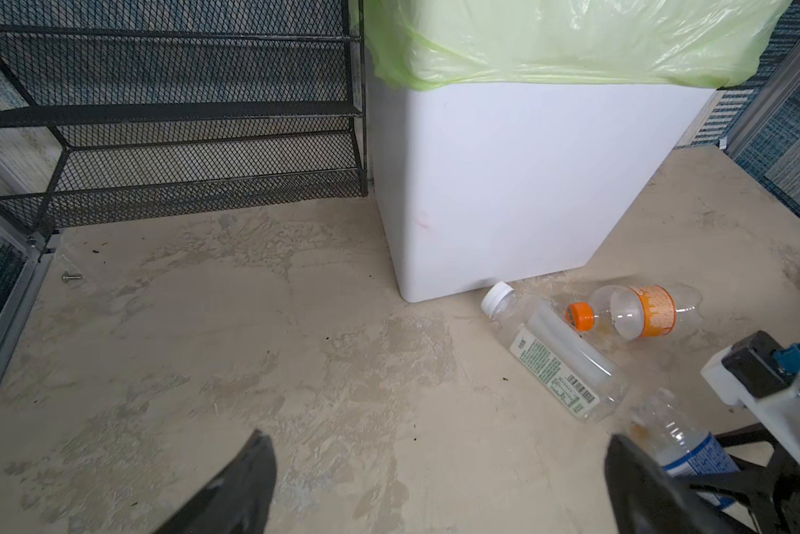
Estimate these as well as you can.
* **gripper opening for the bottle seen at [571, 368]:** 0.065 metres
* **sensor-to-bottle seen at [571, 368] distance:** 0.343 metres
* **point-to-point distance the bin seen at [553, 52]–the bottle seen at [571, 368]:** 0.260 metres
